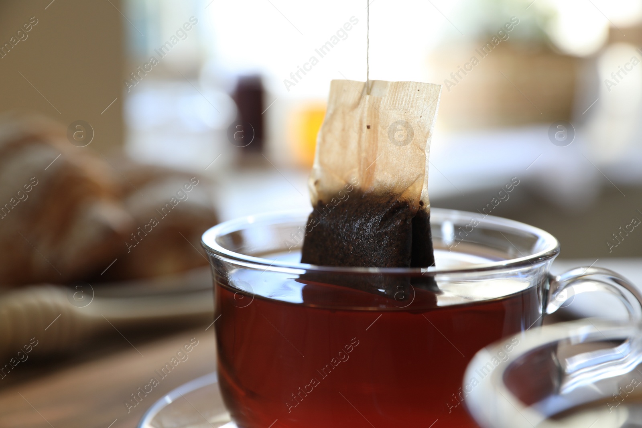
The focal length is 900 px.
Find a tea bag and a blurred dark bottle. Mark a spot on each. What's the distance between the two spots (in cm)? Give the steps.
Tea bag: pixel (373, 176), depth ≈ 25.7 cm
Blurred dark bottle: pixel (250, 113), depth ≈ 112.1 cm
Difference across the image ≈ 15.3 cm
Depth difference = 112.1 − 25.7 = 86.4 cm
Distance = √(difference across the image² + depth difference²) = √(15.3² + 86.4²) = 87.7 cm
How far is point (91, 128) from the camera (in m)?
0.77
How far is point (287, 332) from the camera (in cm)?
23.6
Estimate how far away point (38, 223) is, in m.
0.48
